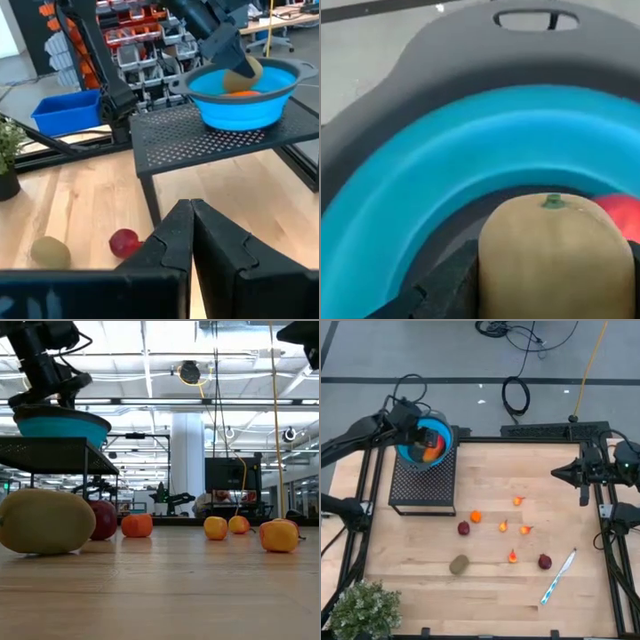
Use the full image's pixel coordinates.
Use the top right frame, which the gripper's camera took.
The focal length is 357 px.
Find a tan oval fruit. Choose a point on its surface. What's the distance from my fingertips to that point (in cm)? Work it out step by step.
Where the fingertips would meet: at (552, 253), depth ≈ 11.0 cm
Tan oval fruit: at (552, 270), depth ≈ 8.4 cm
Ahead = object depth − fingertip depth = 8.4 − 11.0 = -2.6 cm
Right of the fingertips ≈ -0.2 cm
Down from the fingertips ≈ -0.1 cm
Distance = √(ahead² + right² + down²) = √((-2.6)² + (-0.2)² + (-0.1)²) = 2.6 cm
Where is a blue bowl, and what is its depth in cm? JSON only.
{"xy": [385, 243], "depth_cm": 13.1}
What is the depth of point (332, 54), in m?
1.361
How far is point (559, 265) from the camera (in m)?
0.084
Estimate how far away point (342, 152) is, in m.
0.112
